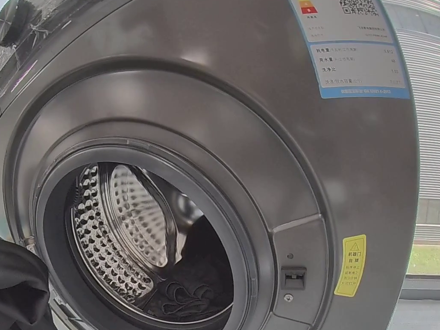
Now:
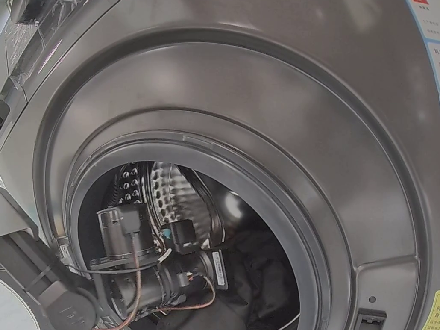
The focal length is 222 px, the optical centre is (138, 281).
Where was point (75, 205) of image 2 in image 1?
[41, 205]
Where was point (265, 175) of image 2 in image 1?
[190, 166]
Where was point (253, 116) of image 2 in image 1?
[177, 123]
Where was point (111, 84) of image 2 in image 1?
[72, 101]
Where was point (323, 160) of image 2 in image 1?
[230, 150]
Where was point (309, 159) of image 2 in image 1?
[220, 151]
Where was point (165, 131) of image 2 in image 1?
[113, 138]
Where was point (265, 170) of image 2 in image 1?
[189, 163]
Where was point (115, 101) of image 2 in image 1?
[75, 115]
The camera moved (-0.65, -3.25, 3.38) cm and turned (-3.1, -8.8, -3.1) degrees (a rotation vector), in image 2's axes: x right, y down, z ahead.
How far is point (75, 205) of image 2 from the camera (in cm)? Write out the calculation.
Match in image 1: (41, 205)
Lens distortion: too large to triangulate
Depth ≈ 25.1 cm
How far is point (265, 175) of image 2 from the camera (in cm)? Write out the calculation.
Match in image 1: (190, 166)
Lens distortion: too large to triangulate
Depth ≈ 11.4 cm
